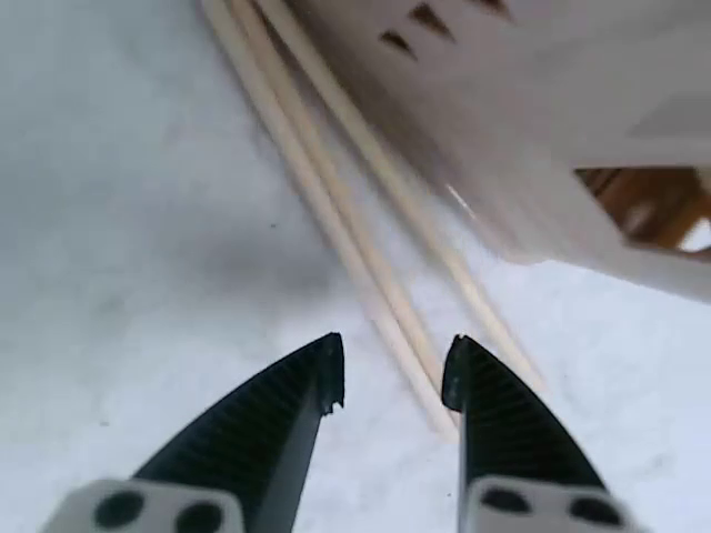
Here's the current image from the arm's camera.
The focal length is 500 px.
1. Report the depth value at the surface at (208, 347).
Close to 143 mm.
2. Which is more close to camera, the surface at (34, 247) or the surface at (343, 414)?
The surface at (34, 247) is nearer the lens.
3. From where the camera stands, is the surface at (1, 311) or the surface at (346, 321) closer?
I'd say the surface at (1, 311).
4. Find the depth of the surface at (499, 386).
Looks like 108 mm.
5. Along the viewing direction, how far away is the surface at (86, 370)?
Maybe 134 mm.
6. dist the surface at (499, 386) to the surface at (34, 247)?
About 115 mm, straight-line.
